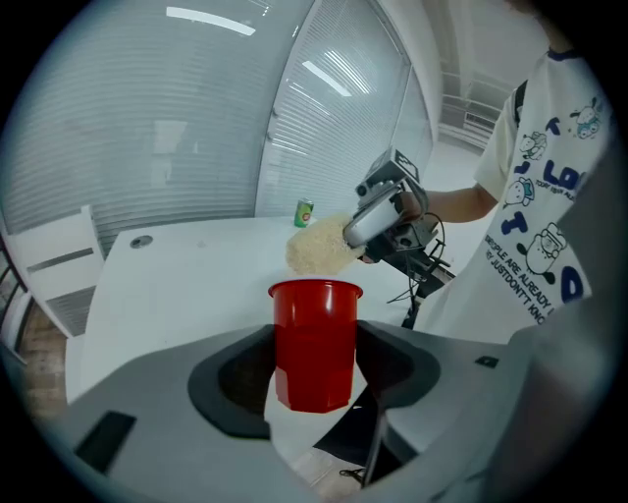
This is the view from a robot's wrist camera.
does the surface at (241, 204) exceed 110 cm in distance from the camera Nope.
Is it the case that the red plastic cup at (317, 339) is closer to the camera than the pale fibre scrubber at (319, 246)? Yep.
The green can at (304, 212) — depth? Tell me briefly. 55.4 cm or so.
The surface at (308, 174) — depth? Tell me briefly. That's 68.0 cm.
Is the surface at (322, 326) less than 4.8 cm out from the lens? Nope.
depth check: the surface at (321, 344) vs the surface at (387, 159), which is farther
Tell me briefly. My answer is the surface at (387, 159).
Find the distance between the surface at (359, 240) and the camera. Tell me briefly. Somewhere near 14.4 cm.
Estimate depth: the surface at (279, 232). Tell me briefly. The surface at (279, 232) sits about 50.5 cm away.
